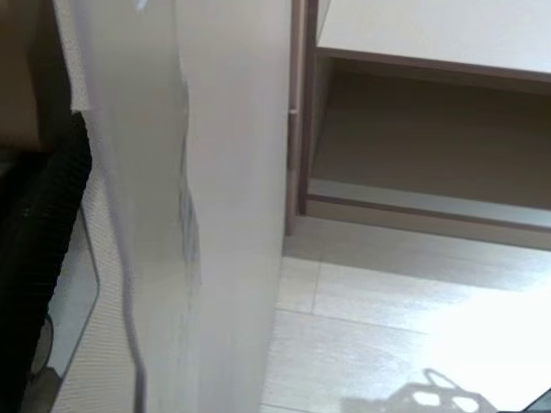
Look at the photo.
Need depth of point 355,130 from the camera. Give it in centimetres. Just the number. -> 158.5
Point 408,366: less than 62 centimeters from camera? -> No
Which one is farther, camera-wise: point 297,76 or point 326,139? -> point 326,139
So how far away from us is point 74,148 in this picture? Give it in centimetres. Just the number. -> 11.3
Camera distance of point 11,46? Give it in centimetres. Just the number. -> 9.6
